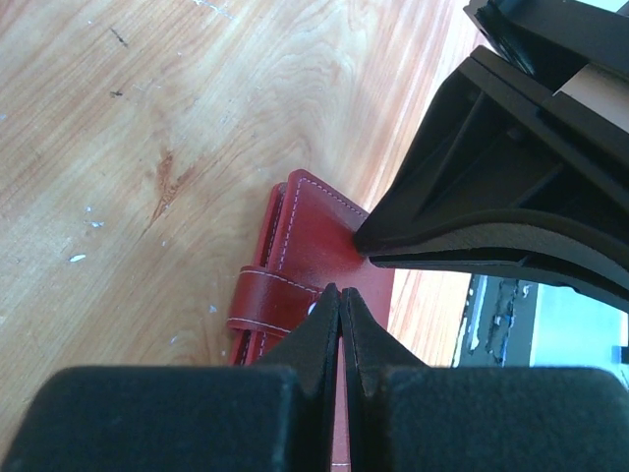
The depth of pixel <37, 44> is 12.2 cm.
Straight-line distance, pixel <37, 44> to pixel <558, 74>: 14.1 cm.
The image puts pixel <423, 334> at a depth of 24.3 cm.
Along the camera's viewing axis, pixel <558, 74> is 10.6 cm out.
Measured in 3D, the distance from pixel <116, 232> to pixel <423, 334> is 17.6 cm.
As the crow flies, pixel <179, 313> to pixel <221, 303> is 1.6 cm.
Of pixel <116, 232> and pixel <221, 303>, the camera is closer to pixel <116, 232>.
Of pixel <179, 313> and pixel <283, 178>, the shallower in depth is pixel <179, 313>.
